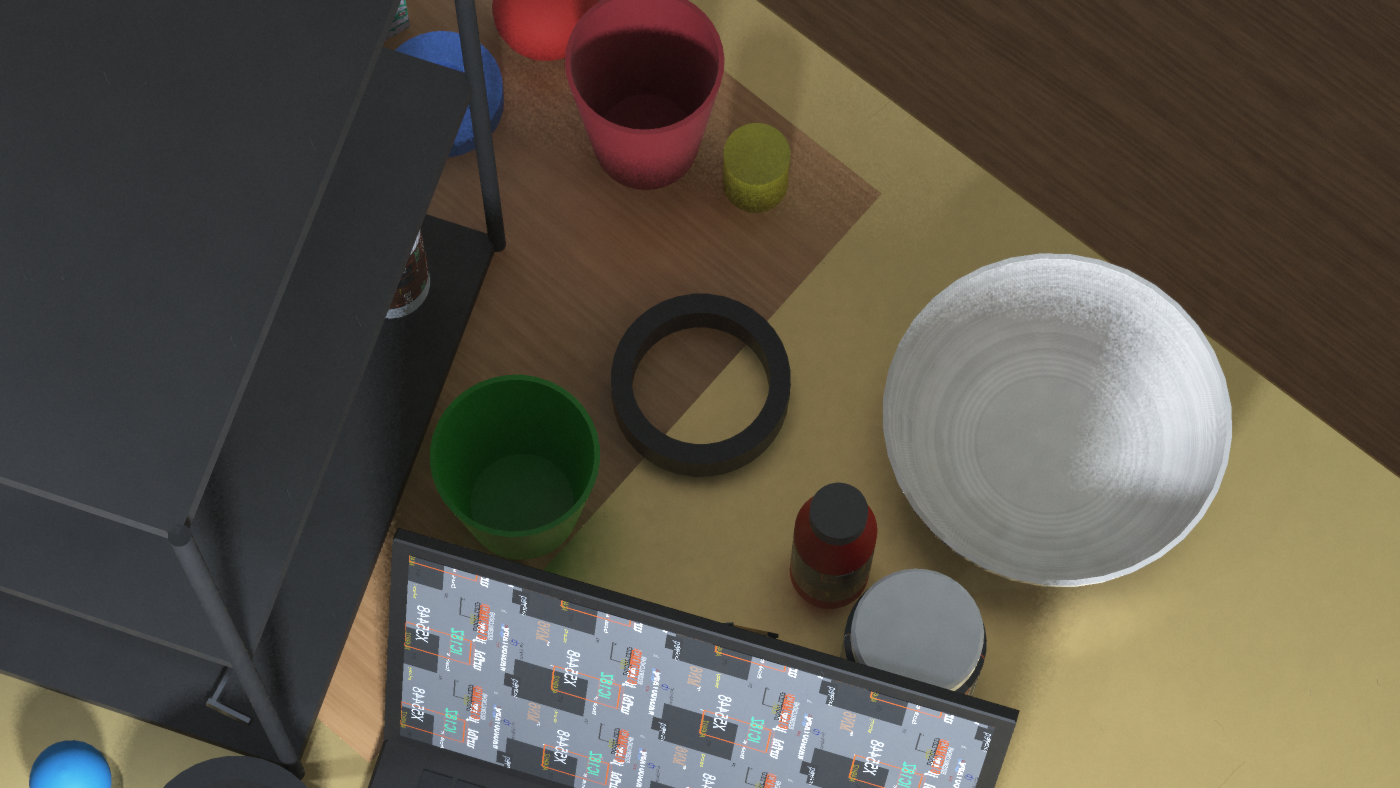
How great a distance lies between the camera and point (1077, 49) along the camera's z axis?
2.977m

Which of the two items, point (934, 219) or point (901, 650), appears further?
point (934, 219)

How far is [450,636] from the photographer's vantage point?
171.7 centimetres

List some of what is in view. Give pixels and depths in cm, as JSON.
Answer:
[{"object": "cylinder", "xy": [756, 167], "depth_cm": 189.1}, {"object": "cup", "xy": [645, 86], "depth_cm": 193.8}]

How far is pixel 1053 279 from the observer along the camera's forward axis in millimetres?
1878

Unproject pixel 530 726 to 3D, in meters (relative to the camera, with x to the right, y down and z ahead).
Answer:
(-0.088, 0.172, 1.764)

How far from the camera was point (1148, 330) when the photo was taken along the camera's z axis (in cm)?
187.8

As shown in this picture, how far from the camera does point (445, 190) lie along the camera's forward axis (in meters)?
1.931

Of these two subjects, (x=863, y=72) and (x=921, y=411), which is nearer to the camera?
(x=921, y=411)

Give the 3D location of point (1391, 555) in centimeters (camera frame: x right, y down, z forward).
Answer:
(37.8, 8.8, 186.7)

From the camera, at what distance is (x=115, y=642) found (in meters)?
1.833

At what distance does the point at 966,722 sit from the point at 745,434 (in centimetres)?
27.4

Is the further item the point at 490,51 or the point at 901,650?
the point at 490,51

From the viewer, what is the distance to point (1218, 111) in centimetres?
296.0

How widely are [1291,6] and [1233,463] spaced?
1.193m

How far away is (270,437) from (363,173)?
14.3 cm

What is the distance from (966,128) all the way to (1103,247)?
0.159 m

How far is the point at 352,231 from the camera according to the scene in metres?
1.673
